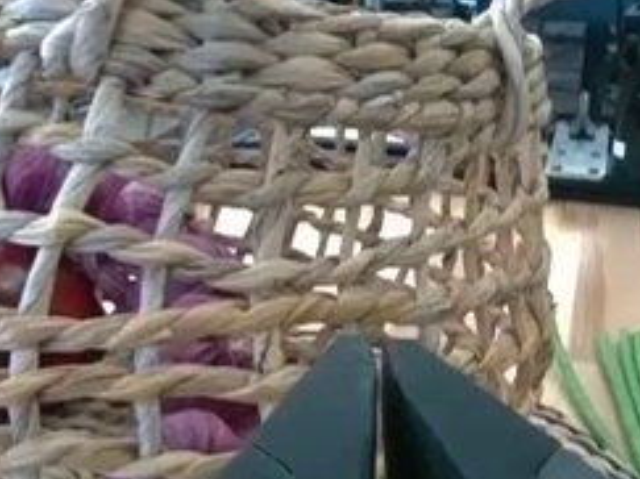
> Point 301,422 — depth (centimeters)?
The camera is 7.8 centimeters from point 301,422.
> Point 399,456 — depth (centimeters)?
The camera is 9.0 centimeters from point 399,456.
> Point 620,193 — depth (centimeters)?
The camera is 61.7 centimeters from point 620,193.
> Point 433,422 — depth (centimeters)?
The camera is 8.0 centimeters from point 433,422.
